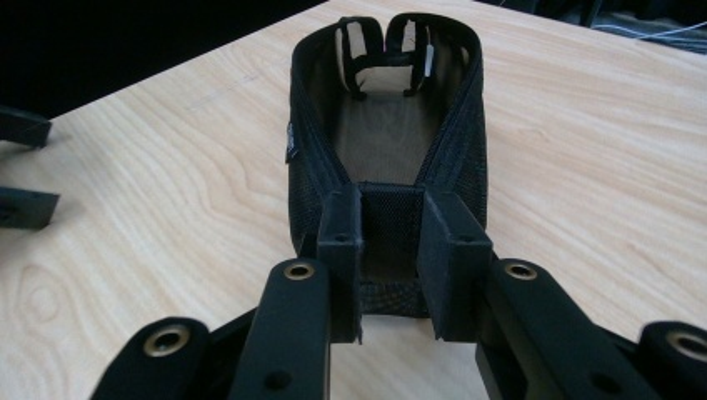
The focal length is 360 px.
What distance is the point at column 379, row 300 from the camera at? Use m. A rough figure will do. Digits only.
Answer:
0.16
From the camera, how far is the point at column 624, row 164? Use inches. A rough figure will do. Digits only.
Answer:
9
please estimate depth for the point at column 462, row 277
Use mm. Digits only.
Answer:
75
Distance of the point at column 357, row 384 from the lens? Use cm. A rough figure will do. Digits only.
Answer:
15
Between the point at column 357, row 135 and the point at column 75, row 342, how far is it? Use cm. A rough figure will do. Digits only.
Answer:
19
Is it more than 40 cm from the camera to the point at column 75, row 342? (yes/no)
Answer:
No.
